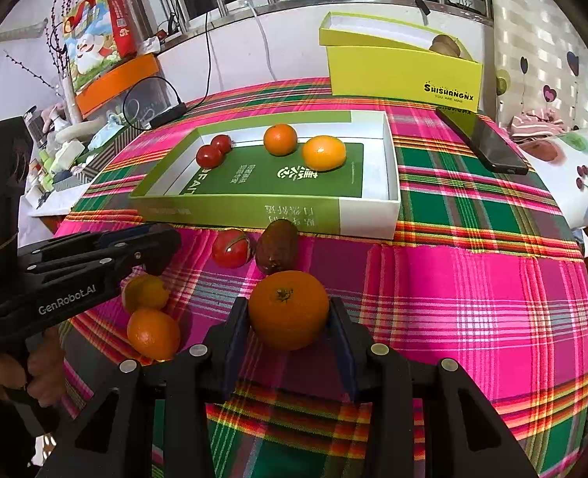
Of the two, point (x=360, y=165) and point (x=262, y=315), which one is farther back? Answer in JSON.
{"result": "point (x=360, y=165)"}
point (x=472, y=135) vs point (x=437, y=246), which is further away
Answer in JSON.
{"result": "point (x=472, y=135)"}
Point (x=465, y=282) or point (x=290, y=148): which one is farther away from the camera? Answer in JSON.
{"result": "point (x=290, y=148)"}
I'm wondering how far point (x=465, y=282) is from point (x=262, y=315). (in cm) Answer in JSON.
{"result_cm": 13.1}
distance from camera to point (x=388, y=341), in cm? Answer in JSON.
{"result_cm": 11.9}
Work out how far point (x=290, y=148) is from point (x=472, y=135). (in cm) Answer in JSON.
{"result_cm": 23.5}
